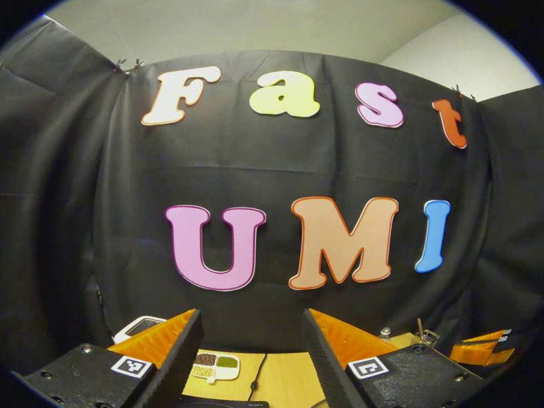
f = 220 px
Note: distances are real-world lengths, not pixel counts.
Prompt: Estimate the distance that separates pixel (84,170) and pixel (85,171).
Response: 8 mm

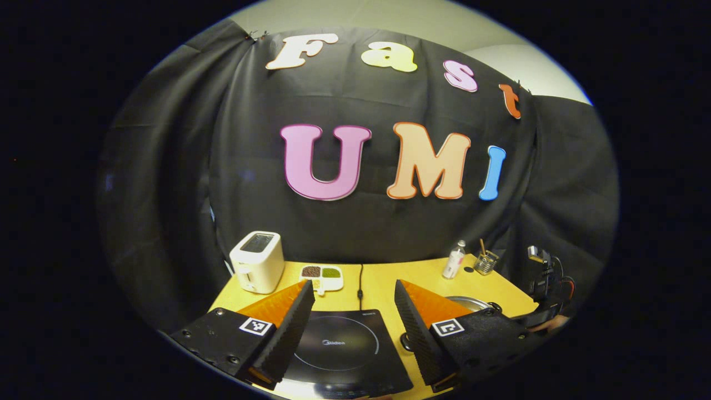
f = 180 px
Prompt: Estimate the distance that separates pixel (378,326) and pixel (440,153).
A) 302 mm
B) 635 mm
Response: B

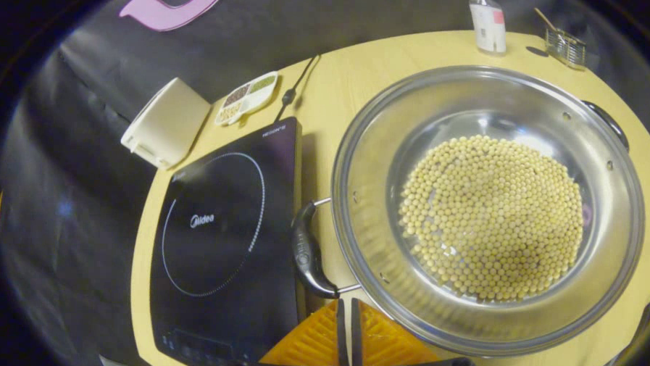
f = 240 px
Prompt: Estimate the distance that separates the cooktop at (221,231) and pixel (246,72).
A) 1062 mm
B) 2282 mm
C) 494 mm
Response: C

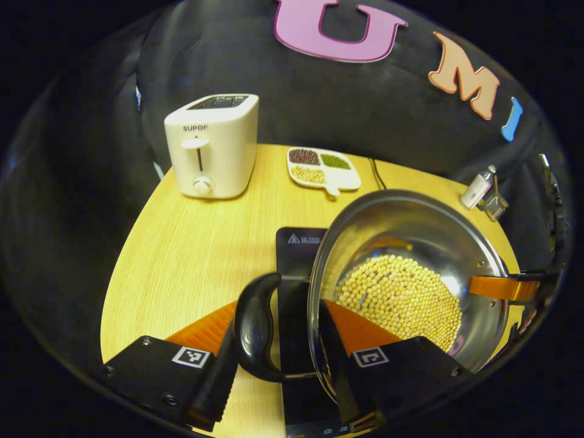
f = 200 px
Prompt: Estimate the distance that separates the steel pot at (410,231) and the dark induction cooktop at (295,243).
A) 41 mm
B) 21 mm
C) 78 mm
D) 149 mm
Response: D

